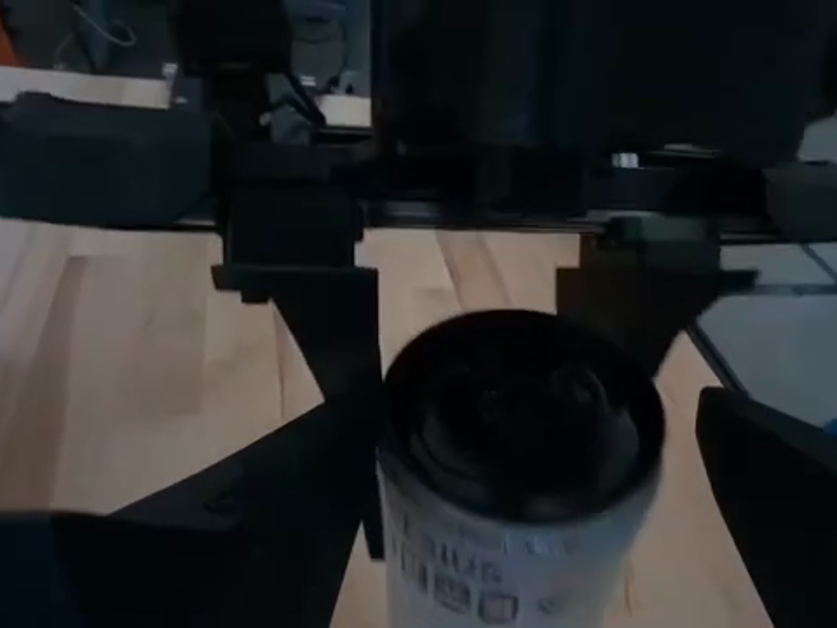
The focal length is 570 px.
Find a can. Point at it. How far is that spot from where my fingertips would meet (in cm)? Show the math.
Where the fingertips would meet: at (553, 418), depth: about 11.0 cm
Can: at (480, 428), depth: about 9.9 cm
Ahead = object depth - fingertip depth = 9.9 - 11.0 = -1.1 cm
Right of the fingertips: about -1.4 cm
Down from the fingertips: about 0.0 cm
Total distance = sqrt(ahead^2 + right^2 + down^2) = sqrt((-1.1)^2 + (-1.4)^2 + 0.0^2) = 1.8 cm
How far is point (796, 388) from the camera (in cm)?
179.9
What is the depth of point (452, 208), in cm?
12.6
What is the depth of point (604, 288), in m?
0.16
